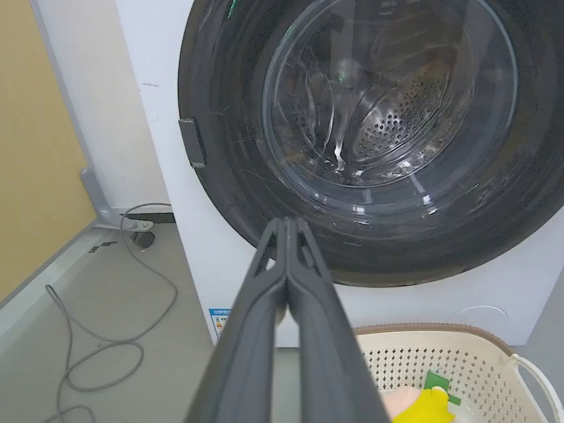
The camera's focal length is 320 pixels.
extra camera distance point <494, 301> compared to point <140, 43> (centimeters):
15.3
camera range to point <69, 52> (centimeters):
90.2
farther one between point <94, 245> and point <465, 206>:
point <94, 245>
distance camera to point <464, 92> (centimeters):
40.6
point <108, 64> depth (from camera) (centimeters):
91.1
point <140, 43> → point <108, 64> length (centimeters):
66.8
